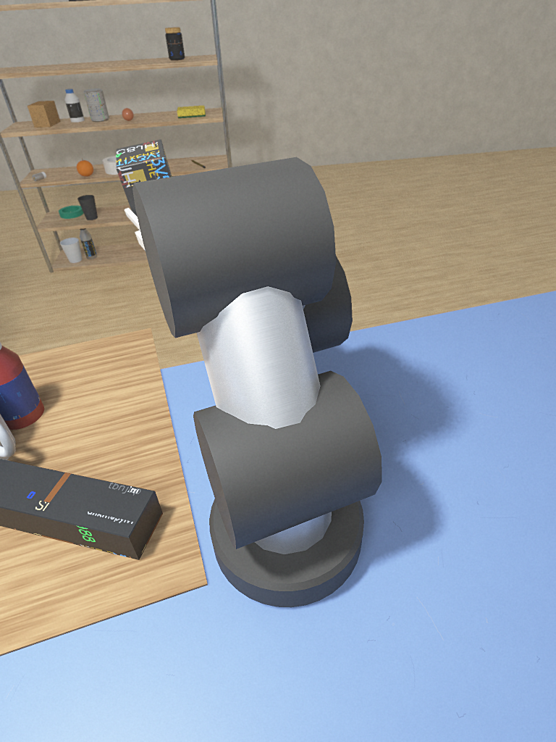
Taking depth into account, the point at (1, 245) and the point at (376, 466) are 274.2 cm apart.
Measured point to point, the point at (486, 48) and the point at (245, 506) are 373.2 cm apart.
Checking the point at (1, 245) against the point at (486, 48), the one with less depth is the point at (1, 245).
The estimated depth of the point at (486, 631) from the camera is 34.8 cm.
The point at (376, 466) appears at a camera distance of 31.8 cm.
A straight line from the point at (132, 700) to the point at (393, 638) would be 19.3 cm long.
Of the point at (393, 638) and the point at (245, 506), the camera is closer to the point at (245, 506).
